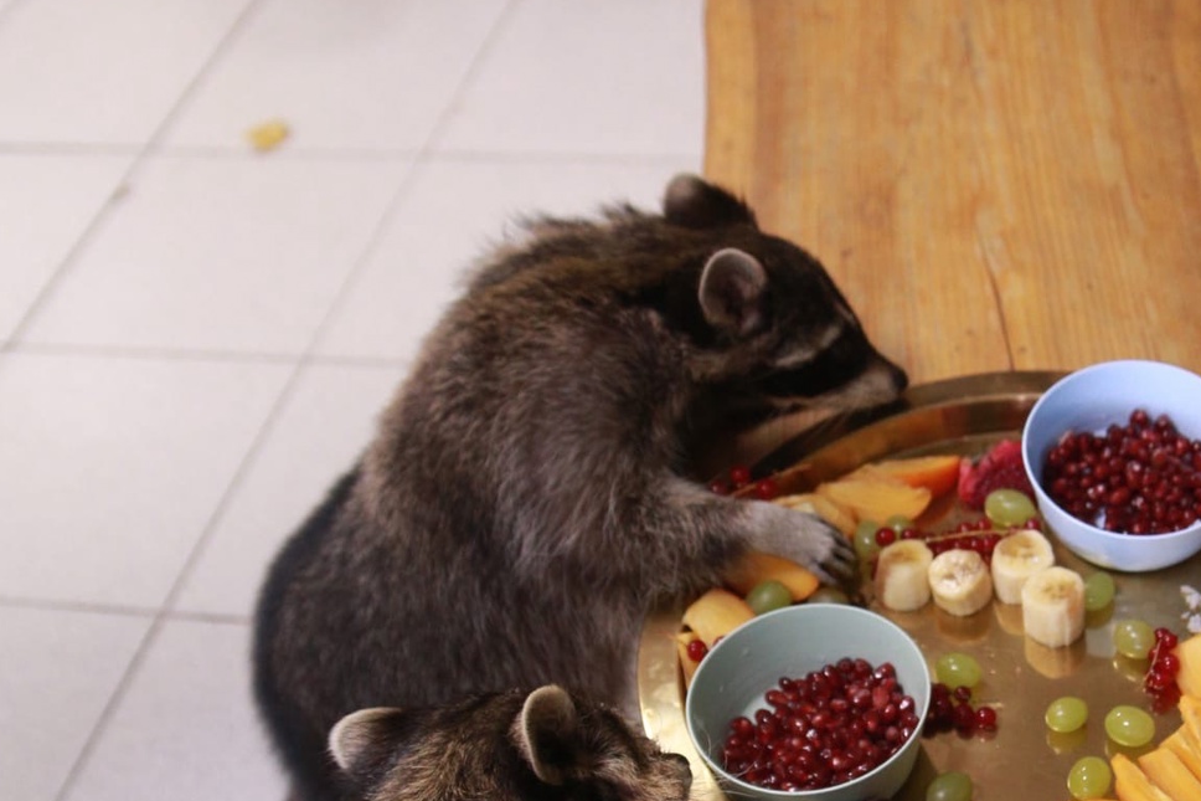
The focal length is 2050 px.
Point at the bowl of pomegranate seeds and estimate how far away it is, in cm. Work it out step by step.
Pixel: (810, 707)
Opposite edges: (687, 723), (928, 691)
Size in pixels = sqrt((928 - 687)**2 + (723 - 691)**2) = 243 px
Actual size ~ 12.2 cm
Depth = focal length * actual size / size in pixels = 2050 * 12.2 / 243 = 102.9 cm
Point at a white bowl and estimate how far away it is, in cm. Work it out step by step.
Pixel: (794, 658)
Opposite edges: (687, 707), (926, 674)
Size in pixels = sqrt((926 - 687)**2 + (707 - 674)**2) = 241 px
Actual size ~ 12.4 cm
Depth = focal length * actual size / size in pixels = 2050 * 12.4 / 241 = 105.5 cm
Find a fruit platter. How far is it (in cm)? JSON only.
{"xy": [1057, 651], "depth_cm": 105.8}
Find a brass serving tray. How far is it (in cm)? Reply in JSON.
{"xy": [1025, 678], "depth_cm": 105.4}
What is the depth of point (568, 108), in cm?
207.2
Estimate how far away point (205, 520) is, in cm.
175.0
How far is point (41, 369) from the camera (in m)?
1.911
